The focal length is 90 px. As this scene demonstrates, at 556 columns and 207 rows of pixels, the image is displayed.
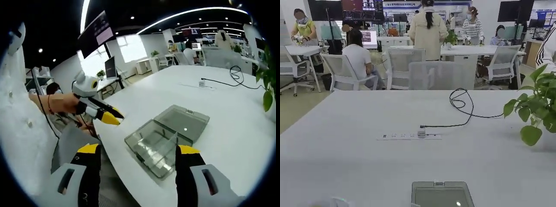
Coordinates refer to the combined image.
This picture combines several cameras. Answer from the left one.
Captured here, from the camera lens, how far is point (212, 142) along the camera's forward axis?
0.602 feet

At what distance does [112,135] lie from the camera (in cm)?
36.7

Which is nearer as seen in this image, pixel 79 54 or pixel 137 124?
pixel 137 124

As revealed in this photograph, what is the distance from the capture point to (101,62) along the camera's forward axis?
167.33 inches

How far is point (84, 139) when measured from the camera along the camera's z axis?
0.937ft

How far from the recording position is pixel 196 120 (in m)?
0.252

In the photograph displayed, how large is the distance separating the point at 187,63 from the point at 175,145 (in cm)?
200.6

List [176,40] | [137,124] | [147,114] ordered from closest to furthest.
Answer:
[137,124]
[147,114]
[176,40]

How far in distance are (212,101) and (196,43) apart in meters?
2.718

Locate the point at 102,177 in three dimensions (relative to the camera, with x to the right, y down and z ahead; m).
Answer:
(-0.107, 0.216, 0.196)

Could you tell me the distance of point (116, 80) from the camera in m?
0.894

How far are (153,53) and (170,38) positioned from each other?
200.3cm

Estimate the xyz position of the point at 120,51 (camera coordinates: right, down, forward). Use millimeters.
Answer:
(-1063, -3118, 4554)

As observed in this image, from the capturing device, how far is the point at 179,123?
270 mm

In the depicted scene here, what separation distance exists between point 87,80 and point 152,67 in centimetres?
424.6

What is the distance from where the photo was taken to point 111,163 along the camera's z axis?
0.810ft

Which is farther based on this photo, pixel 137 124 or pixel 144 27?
pixel 144 27
